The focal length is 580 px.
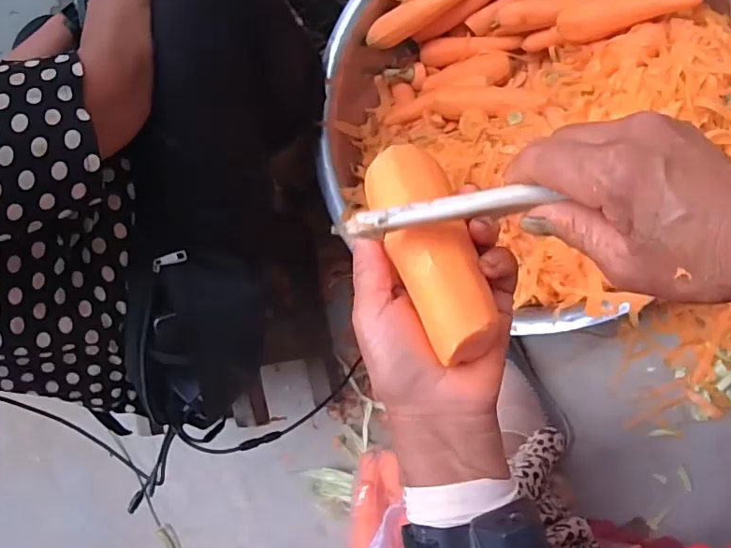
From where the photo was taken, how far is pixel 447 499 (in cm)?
28.7

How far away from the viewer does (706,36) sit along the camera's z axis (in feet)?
1.685

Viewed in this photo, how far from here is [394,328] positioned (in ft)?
0.957

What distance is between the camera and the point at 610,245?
223 millimetres

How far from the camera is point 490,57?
0.719 metres

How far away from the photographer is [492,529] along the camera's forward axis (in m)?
0.248

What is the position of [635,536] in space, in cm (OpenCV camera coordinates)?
(33.5, 34.5, 62.7)

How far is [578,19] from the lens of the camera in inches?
23.72

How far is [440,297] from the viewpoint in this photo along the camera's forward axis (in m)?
0.279

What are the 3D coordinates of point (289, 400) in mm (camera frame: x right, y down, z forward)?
(-131, 209, 944)

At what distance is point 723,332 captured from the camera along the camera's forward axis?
58.8cm
